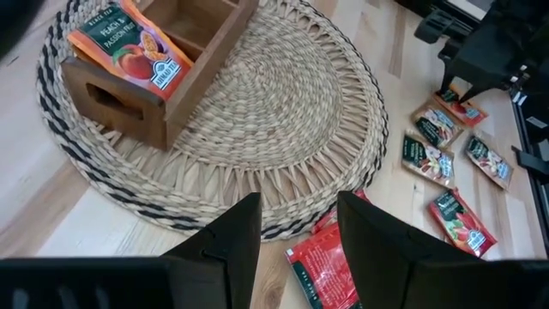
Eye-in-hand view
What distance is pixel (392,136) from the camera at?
354 mm

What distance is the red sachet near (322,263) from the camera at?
237 mm

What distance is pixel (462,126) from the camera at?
414 mm

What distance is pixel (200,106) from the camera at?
277 mm

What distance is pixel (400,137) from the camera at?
357 mm

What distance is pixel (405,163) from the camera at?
337 mm

